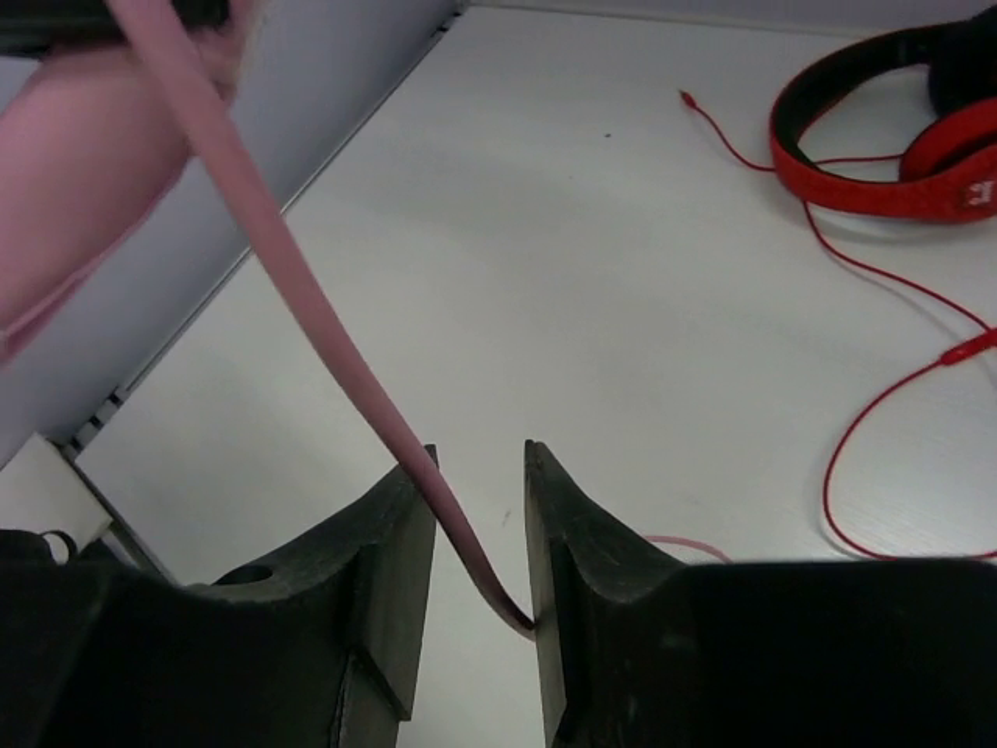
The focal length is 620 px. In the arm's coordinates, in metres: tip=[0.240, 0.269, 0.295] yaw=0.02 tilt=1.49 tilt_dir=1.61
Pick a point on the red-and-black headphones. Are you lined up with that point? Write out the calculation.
Red-and-black headphones: at (946, 183)
Going straight down, the gripper lands at: (652, 660)
Gap right in the image ≈ 0.228 m
Gap up in the image ≈ 0.240 m
Image right, in the arm's axes = (cos(yaw), sin(yaw)) = (cos(0.02), sin(0.02)) = (1.000, 0.020)
Image up, in the arm's axes = (-sin(yaw), cos(yaw)) = (-0.020, 1.000)
Move = gap right × image right + gap up × image up = 0.228 × (1.000, 0.020) + 0.240 × (-0.020, 1.000) = (0.223, 0.245) m
Target = tip + move = (0.240, 0.269) + (0.223, 0.245) = (0.463, 0.514) m
Length of the move = √(0.223² + 0.245²) = 0.331 m
Lined up (within 0.02 m)? 0.331 ≥ 0.02, so no
